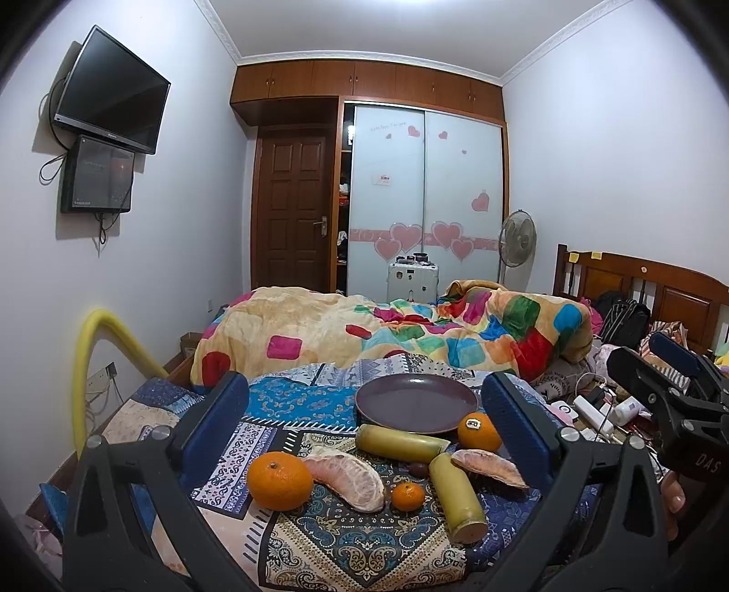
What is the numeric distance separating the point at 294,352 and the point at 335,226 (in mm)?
1611

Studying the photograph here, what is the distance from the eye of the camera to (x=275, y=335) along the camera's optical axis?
0.75 m

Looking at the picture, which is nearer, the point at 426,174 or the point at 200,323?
the point at 200,323

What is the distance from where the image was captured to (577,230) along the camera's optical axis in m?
1.38

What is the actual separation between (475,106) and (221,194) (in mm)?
2418

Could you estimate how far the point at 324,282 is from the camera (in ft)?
9.05

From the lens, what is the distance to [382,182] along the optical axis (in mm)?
2166

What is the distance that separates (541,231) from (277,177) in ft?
8.23

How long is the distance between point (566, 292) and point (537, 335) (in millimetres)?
1120

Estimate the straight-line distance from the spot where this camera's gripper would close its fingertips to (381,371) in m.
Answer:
0.52

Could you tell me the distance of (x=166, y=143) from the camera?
45.50 inches

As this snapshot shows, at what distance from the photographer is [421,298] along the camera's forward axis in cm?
194.1

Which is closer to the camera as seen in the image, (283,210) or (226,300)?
(226,300)

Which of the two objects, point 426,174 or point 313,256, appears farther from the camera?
point 313,256

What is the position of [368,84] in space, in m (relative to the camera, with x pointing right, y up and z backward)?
(0.024, 1.804, -1.920)

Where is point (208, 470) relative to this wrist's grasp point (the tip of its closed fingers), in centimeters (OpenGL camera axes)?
(-5.1, -2.3, 6.3)

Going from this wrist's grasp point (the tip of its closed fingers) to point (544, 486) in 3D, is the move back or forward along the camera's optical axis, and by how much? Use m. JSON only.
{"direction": "back", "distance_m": 0.074}

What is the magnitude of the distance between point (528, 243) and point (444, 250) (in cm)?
72.2

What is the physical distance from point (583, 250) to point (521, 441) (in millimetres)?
1832

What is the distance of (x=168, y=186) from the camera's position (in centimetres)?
128.9

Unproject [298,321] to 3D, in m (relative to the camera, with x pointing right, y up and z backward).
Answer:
(-0.211, -0.087, -0.864)

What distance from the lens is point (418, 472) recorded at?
268mm

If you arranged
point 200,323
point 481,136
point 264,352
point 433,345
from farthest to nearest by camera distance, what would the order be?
point 481,136, point 200,323, point 433,345, point 264,352

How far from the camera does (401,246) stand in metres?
2.26

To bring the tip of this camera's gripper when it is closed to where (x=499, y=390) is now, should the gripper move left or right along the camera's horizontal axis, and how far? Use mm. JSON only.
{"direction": "right", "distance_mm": 53}

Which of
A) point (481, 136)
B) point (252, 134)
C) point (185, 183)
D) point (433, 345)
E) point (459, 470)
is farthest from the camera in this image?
point (252, 134)

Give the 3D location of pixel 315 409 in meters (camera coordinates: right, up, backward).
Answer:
(-0.079, -0.180, -0.406)
